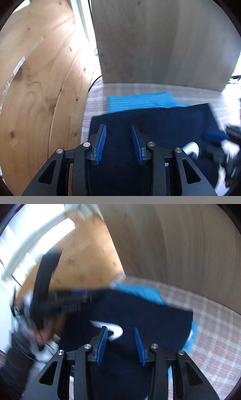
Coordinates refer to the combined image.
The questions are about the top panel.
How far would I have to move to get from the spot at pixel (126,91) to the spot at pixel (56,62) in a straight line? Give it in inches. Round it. 7 in
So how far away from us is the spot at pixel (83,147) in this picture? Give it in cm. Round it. 7 cm
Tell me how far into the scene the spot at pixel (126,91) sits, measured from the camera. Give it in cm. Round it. 24 cm
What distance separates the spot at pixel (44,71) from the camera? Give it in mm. 104 mm
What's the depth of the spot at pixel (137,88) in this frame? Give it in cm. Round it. 25 cm
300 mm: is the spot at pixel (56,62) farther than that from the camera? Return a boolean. false
